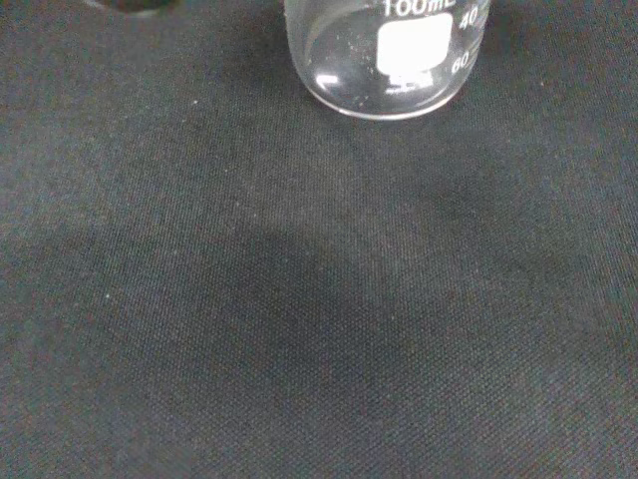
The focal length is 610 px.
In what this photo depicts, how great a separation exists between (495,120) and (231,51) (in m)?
0.076

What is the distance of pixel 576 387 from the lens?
120 mm

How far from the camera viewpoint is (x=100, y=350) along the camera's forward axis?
0.415 feet

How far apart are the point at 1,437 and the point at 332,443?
6.3cm

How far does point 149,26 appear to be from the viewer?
7.14 inches

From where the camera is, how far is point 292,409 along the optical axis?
119mm

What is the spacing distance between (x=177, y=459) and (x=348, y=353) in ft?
0.125

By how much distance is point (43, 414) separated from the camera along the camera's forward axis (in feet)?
0.392

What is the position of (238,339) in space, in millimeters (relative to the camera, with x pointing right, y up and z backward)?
(-17, -21, -127)

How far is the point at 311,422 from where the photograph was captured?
0.118 m

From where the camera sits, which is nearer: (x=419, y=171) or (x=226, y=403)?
(x=226, y=403)

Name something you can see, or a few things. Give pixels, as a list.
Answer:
- beaker [384, 60]

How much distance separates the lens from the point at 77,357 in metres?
0.126

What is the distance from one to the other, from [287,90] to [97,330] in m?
0.080

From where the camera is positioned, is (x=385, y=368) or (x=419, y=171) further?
(x=419, y=171)

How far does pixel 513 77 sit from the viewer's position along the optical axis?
0.166m

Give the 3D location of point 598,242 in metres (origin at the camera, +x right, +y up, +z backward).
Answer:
(0.062, -0.001, -0.137)
